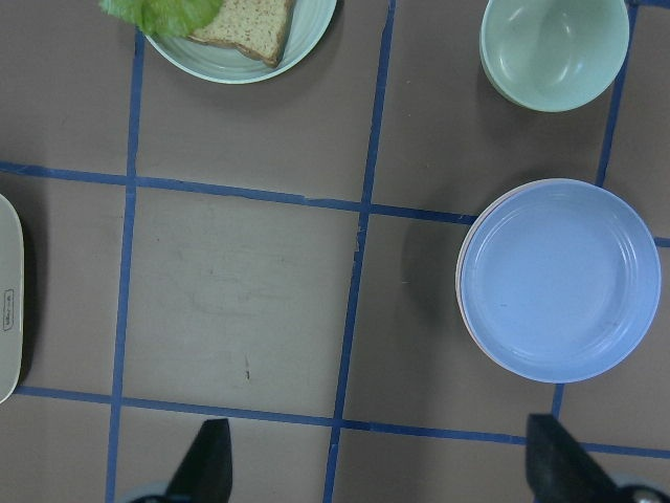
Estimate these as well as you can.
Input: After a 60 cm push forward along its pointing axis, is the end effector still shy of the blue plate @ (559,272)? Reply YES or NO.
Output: NO
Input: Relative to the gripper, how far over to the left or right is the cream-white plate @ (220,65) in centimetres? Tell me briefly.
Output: That's 13.1 cm left.
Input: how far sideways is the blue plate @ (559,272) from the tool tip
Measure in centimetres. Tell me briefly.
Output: Close to 22.2 cm right.
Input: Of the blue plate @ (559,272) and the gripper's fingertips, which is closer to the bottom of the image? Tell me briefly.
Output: The gripper's fingertips are nearer the bottom of the image than the blue plate @ (559,272).
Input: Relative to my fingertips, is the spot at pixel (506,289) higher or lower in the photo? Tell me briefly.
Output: In the photo, the spot at pixel (506,289) appears higher than the fingertips.
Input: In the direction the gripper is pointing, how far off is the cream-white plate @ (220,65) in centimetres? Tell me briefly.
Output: 34.4 cm ahead.
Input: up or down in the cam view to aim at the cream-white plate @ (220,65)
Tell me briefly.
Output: Shift up.
